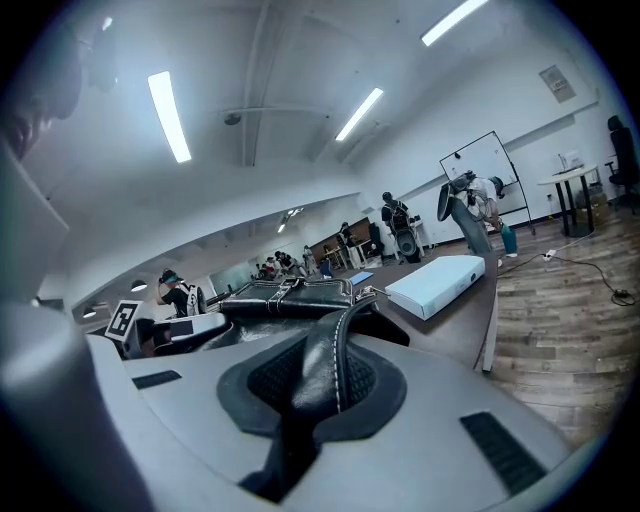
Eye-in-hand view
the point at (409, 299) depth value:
0.44 m.
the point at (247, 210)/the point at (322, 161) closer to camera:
The point at (247, 210).
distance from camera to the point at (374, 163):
3.51 m.
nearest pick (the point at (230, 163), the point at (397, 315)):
The point at (397, 315).
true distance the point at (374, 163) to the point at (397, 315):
4.16 m.
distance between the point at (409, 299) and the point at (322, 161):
4.22 m.
